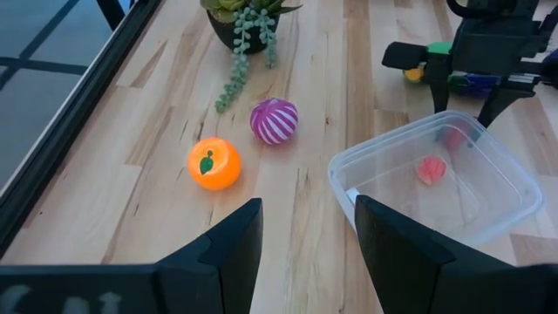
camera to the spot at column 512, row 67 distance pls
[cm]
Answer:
Approximately 25 centimeters.
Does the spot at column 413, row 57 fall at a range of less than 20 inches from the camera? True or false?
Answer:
True.
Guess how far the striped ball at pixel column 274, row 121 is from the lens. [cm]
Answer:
Approximately 30 centimeters.
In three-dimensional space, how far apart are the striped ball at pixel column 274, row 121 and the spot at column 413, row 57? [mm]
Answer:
Approximately 171 millimeters.
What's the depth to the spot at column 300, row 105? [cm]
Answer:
Approximately 37 centimeters.
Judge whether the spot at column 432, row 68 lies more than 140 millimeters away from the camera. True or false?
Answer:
True.
